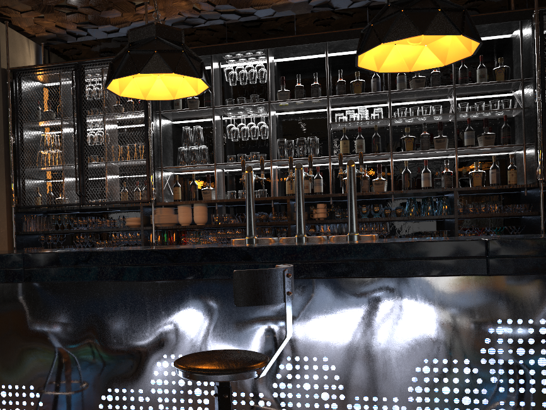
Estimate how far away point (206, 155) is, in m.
5.808
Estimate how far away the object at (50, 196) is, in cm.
615.6
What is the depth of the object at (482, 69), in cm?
518.0
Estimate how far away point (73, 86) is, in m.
5.963
